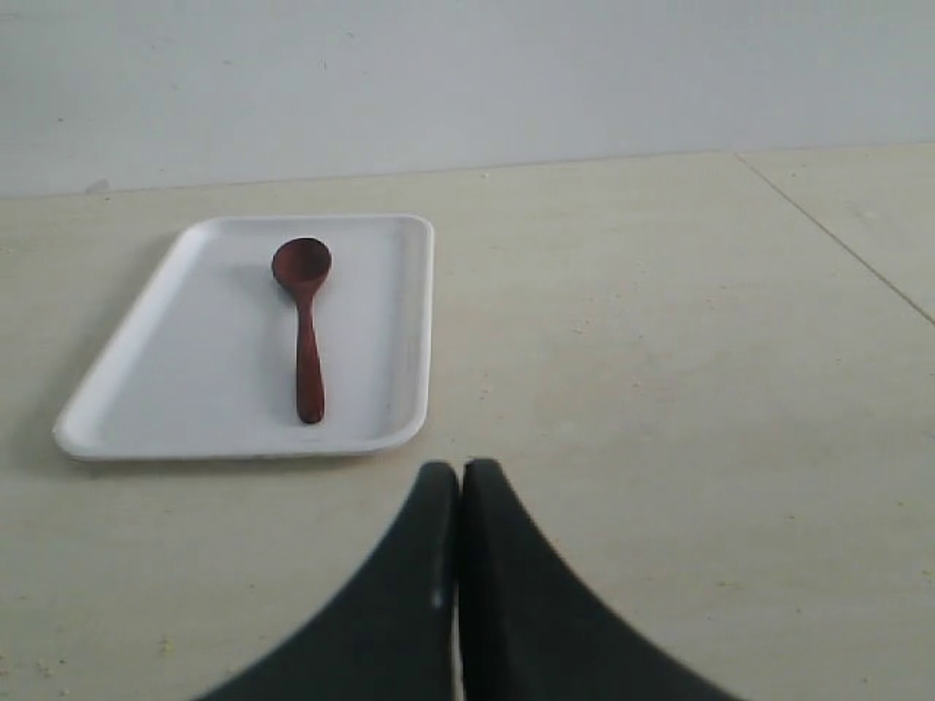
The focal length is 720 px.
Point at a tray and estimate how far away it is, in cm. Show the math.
Position in the image: (190, 378)
Opposite edges: (108, 340), (430, 335)
Apparent size = √((430 − 108)² + (340 − 335)²) = 322 px
True size ≈ 19.8 cm
Distance from the camera = focal length × true size ÷ apparent size = 720 × 19.8 ÷ 322 = 44.3 cm
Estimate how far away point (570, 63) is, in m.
0.64
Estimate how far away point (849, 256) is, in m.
0.54
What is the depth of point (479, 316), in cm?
48.1
